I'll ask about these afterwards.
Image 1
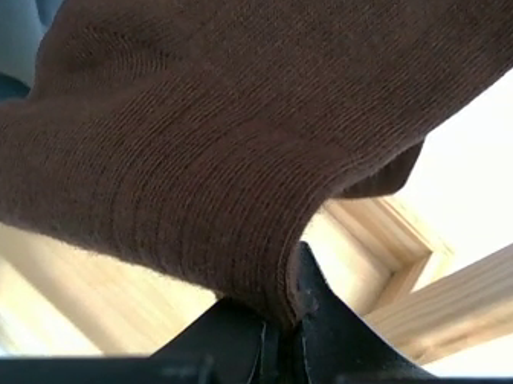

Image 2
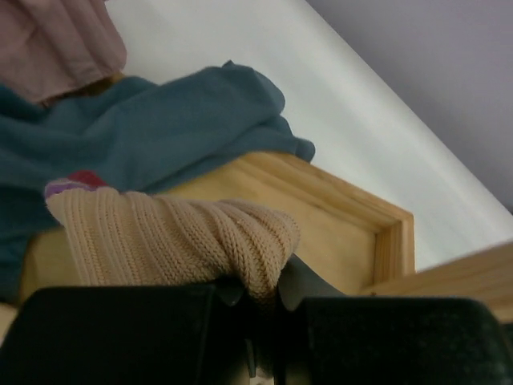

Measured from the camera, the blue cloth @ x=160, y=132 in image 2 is 27.8 cm away.
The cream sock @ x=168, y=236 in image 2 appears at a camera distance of 9.0 cm.
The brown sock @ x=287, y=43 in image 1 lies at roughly 11.2 cm from the camera.
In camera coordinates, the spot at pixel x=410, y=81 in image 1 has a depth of 10.9 cm.
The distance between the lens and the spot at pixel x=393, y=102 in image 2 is 56.8 cm.
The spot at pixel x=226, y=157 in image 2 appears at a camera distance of 30.6 cm.
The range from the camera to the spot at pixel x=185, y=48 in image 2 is 43.1 cm.
